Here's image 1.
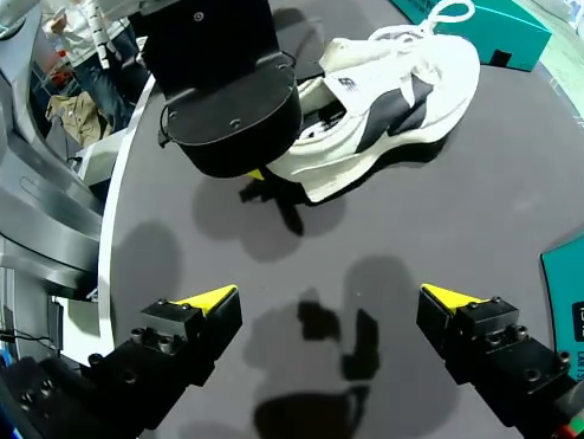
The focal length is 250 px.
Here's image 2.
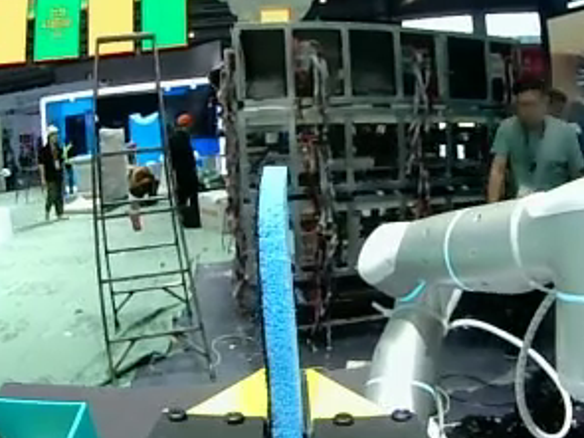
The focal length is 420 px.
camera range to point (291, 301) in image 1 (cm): 25.6
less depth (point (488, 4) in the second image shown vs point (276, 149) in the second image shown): point (276, 149) in the second image shown
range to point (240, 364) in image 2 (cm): 241.1
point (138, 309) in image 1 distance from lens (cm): 27.9
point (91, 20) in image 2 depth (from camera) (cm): 556.2
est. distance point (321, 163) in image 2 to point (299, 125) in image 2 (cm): 23.5
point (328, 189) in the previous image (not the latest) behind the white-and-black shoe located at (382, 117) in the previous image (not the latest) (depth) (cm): 5.6
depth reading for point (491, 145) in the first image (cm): 27.4
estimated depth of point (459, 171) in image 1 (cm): 27.1
